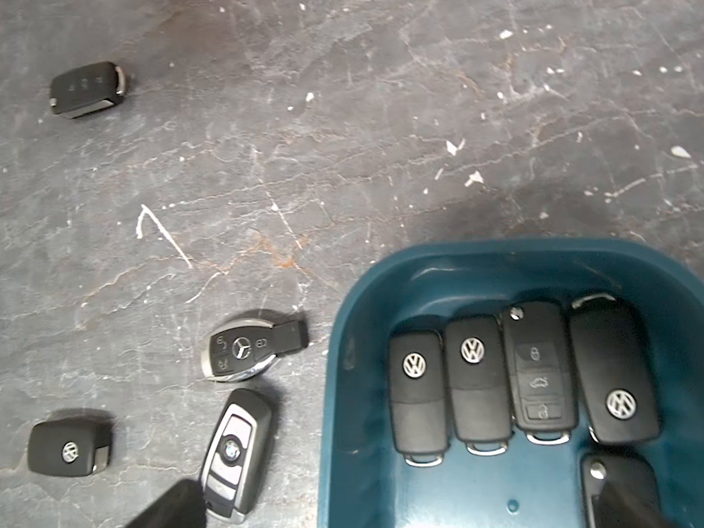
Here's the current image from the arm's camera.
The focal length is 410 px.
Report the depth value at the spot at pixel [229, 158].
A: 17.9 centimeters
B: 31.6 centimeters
B
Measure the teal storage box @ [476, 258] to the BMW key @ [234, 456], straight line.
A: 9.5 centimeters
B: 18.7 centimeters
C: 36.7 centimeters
B
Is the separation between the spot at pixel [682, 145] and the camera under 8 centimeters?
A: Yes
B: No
B
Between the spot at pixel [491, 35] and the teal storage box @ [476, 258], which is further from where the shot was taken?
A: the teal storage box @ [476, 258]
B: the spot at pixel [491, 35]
B
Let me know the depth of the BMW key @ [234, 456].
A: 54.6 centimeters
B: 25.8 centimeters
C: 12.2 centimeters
B
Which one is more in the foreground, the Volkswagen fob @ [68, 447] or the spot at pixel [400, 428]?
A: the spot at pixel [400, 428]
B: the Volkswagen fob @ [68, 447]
A
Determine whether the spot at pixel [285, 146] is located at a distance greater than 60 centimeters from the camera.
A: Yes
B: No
B
